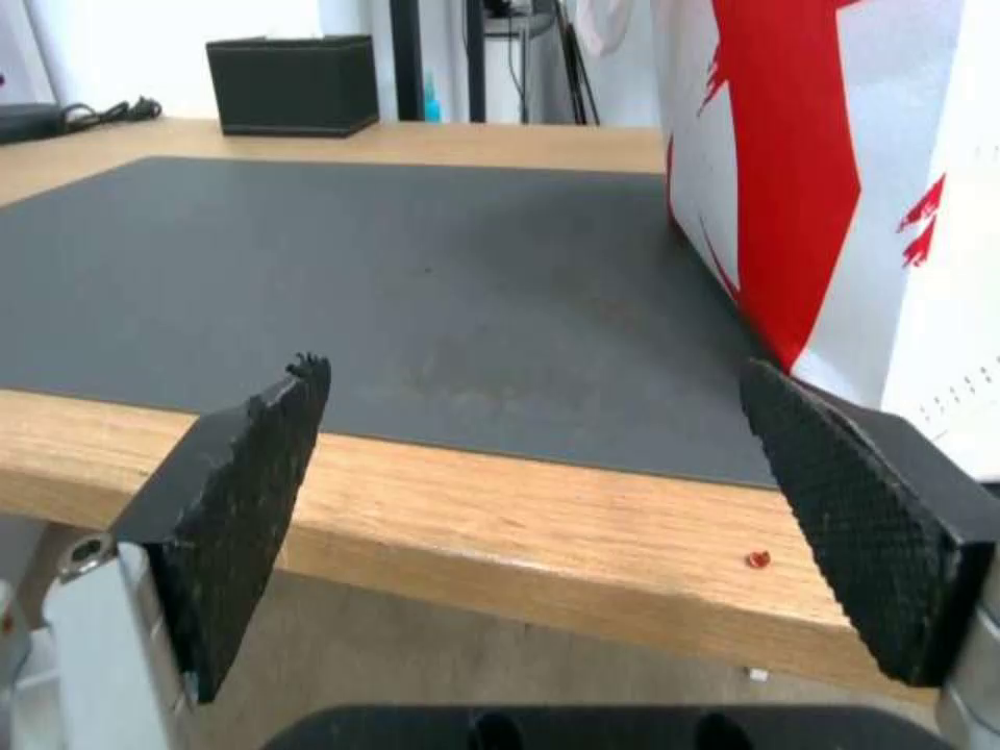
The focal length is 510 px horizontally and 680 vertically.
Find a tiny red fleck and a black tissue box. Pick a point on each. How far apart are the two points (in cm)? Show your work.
Tiny red fleck: at (758, 560), depth ≈ 20.4 cm
Black tissue box: at (279, 86), depth ≈ 71.4 cm
Difference in the image plane ≈ 55.4 cm
Depth difference = 71.4 - 20.4 = 51.0 cm
Distance = √(difference in the image plane² + depth difference²) = √(55.4² + 51.0²) = 75.3 cm
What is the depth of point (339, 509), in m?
0.232
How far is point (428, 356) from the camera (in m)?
0.313
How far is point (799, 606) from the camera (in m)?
0.189
